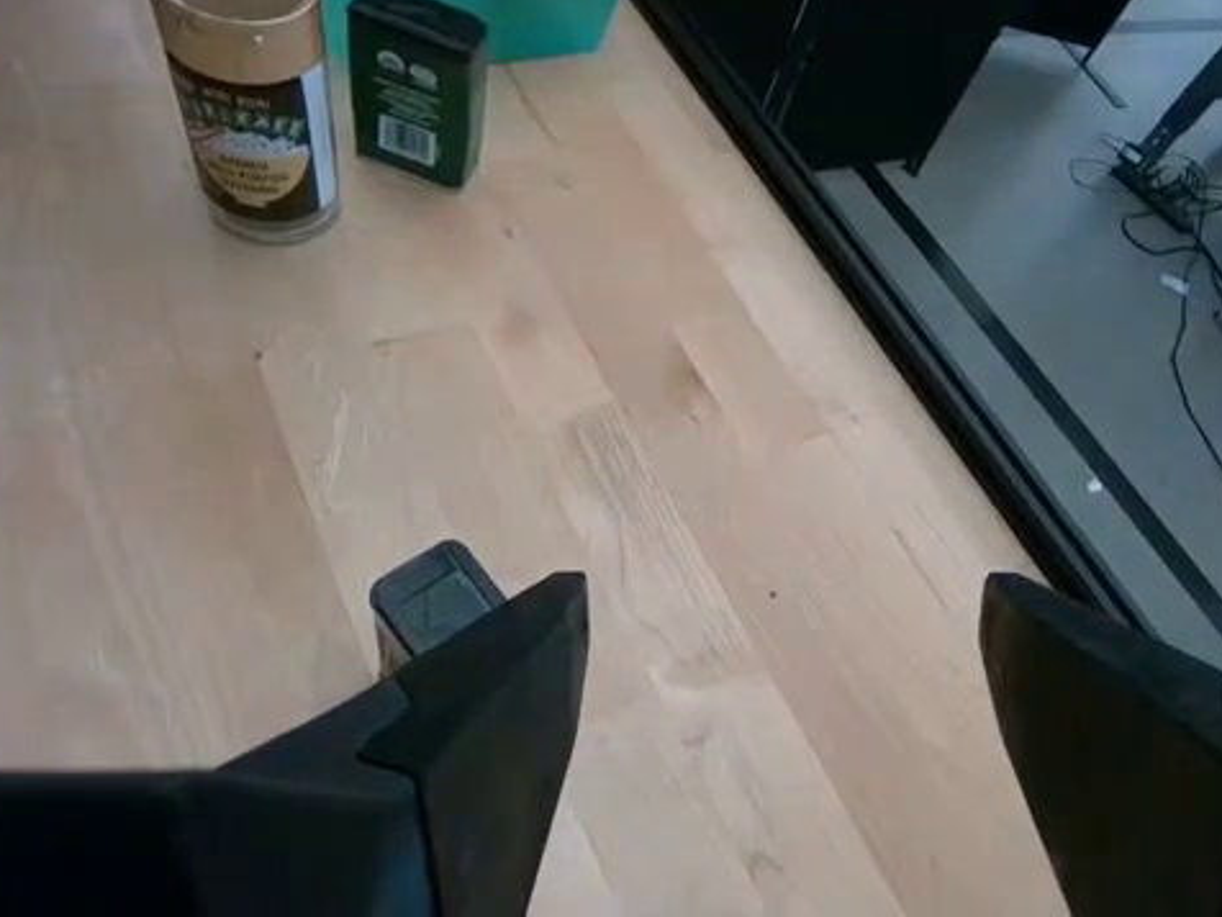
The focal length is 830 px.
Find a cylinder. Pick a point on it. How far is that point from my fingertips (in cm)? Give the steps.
Where the fingertips would meet: at (788, 600), depth: about 10.9 cm
Cylinder: at (242, 34), depth: about 30.0 cm
Ahead = object depth - fingertip depth = 30.0 - 10.9 = 19.1 cm
Right of the fingertips: about -18.1 cm
Down from the fingertips: about -17.4 cm
Total distance = sqrt(ahead^2 + right^2 + down^2) = sqrt(19.1^2 + (-18.1)^2 + (-17.4)^2) = 31.5 cm
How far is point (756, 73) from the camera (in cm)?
155.7
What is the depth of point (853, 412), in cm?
42.8
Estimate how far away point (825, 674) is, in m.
0.347
